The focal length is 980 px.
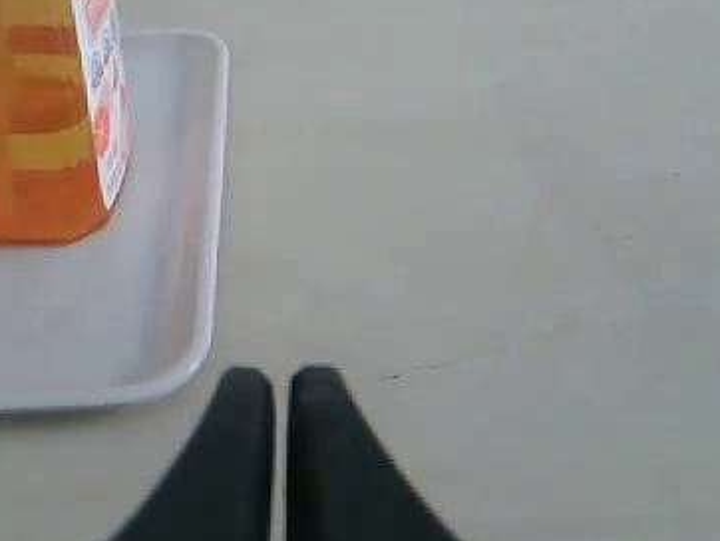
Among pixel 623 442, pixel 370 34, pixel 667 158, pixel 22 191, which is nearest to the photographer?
pixel 623 442

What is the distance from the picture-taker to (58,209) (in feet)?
1.293

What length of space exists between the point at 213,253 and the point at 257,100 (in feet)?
0.418

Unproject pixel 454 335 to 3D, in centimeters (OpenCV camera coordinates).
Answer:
(3.4, 2.3, 36.8)

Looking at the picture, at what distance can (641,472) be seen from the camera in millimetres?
323

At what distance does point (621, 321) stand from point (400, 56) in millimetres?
216

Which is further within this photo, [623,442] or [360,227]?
[360,227]

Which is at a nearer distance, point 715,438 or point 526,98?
point 715,438

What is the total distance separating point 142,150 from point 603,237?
0.697 feet

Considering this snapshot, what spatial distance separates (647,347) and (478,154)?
132 mm

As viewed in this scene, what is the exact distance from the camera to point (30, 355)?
35.8 centimetres

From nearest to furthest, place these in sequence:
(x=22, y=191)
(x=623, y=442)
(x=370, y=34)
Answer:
(x=623, y=442) < (x=22, y=191) < (x=370, y=34)

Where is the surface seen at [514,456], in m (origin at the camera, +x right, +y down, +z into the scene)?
(0.049, 0.059, 0.327)

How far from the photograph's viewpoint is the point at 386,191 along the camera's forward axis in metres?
0.435

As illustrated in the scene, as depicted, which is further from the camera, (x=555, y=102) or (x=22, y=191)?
(x=555, y=102)

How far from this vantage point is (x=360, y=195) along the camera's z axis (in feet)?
1.418

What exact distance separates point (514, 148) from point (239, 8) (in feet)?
0.676

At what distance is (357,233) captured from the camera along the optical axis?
41.2cm

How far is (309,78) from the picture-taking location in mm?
509

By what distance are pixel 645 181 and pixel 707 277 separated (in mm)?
63

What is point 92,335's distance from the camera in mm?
365

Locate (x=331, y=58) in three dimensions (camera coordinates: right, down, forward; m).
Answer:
(-0.015, -0.115, 0.525)

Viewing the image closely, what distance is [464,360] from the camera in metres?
0.358
